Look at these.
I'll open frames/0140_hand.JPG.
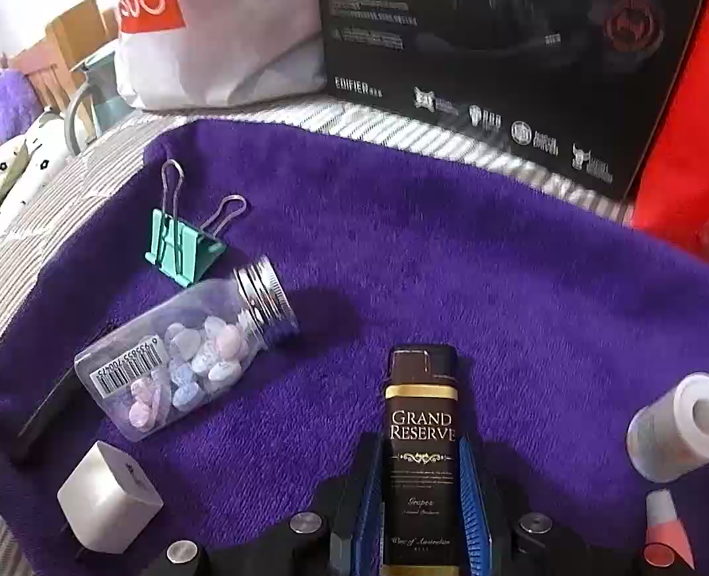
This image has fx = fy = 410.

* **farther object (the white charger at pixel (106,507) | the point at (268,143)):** The point at (268,143).
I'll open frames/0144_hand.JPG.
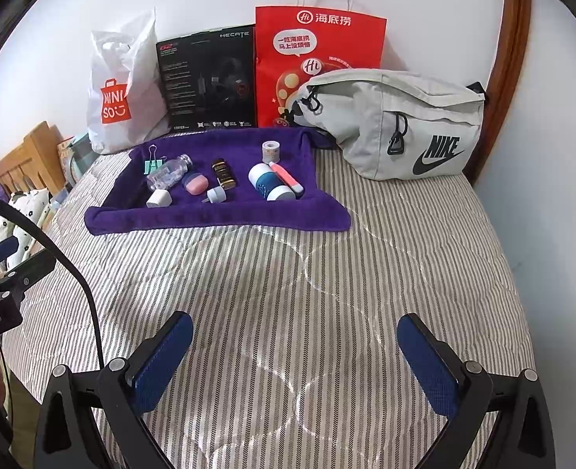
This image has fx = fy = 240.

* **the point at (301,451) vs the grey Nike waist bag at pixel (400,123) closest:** The point at (301,451).
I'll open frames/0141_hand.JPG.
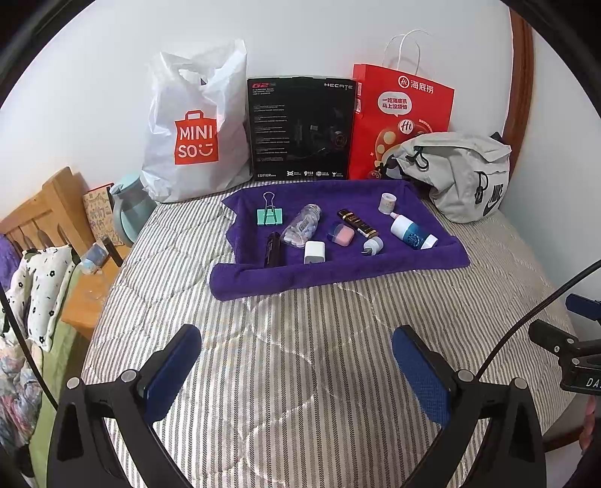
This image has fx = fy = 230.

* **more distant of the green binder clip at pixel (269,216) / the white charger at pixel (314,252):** The green binder clip.
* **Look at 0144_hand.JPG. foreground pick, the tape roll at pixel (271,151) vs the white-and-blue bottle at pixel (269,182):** The white-and-blue bottle.
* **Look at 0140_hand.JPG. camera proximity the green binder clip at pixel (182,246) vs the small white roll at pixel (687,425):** The small white roll.
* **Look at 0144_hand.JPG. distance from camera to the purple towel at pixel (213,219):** 29.9cm.
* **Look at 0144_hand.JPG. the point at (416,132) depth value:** 30.6cm.
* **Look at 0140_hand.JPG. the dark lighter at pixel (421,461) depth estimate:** 10.8cm.
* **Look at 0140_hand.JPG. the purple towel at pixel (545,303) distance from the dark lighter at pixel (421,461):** 8.0cm.
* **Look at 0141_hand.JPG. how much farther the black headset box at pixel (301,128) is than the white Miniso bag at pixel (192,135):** 7.0cm.
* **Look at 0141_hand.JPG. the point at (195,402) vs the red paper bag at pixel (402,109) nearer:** The point at (195,402).
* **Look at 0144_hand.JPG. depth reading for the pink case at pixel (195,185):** 33.9cm.
